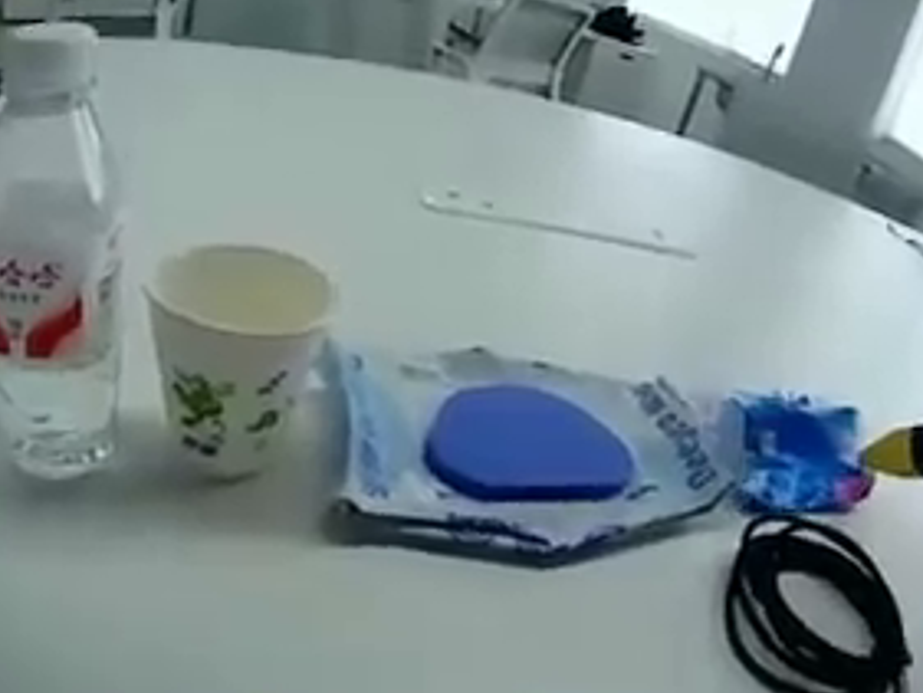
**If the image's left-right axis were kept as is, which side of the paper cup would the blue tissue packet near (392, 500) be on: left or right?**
right

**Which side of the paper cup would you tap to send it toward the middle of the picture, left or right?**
left

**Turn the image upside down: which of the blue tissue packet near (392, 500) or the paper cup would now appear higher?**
the blue tissue packet

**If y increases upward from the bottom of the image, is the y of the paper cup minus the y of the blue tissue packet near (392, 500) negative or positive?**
positive

